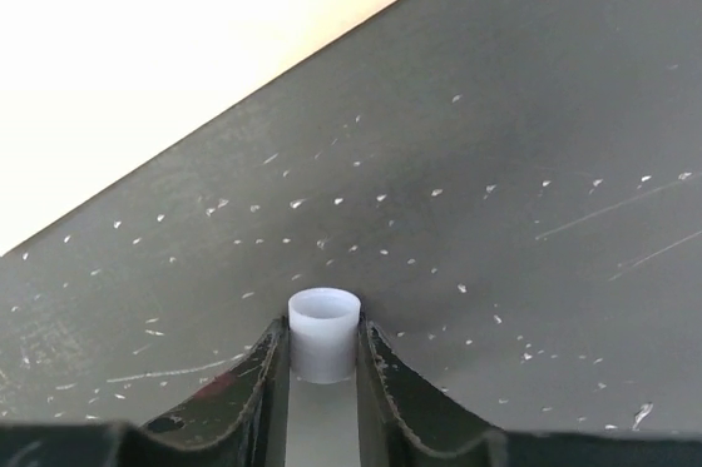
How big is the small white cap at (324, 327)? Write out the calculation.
Physical size ~ 2.7 cm
Opposite edges: (324, 287), (324, 383)
Size in the image = 383 - 287 = 96 px
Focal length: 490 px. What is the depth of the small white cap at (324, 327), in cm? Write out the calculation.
Distance = focal length * physical size / size in the image = 490 * 2.7 / 96 = 13.8 cm
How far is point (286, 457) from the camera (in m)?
0.171
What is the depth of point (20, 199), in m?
0.135
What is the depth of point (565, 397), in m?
0.163
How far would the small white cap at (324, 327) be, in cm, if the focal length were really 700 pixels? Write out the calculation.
Distance = focal length * physical size / size in the image = 700 * 2.7 / 96 = 19.7 cm
